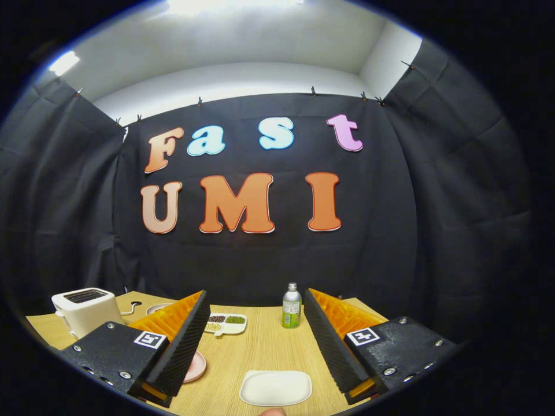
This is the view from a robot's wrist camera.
Q: Guess how far the spot at pixel (231, 130) is from the lens. No need to be exact. Answer in a sentence.
A: The camera is separated from the spot at pixel (231, 130) by 101 centimetres.
Q: Locate a small white divided tray and estimate the distance from the camera (cm). It may not be in the frame, in which case answer "None".
A: (225, 326), 49 centimetres
Q: What depth would a depth sensor at the camera report for the green label? No need to be exact. Answer in a sentence. It may not be in the frame, in which case answer "None".
A: The distance from the camera to the green label comes out to 52 centimetres.
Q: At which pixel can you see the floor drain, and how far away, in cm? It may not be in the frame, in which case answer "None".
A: None
Q: Next, the distance between the spot at pixel (165, 234) and the spot at pixel (257, 108). No need to be exact. Answer in a sentence.
A: The real-world distance between the spot at pixel (165, 234) and the spot at pixel (257, 108) is approximately 104 centimetres.
Q: Does this frame include the wooden table? (yes/no)
A: Yes
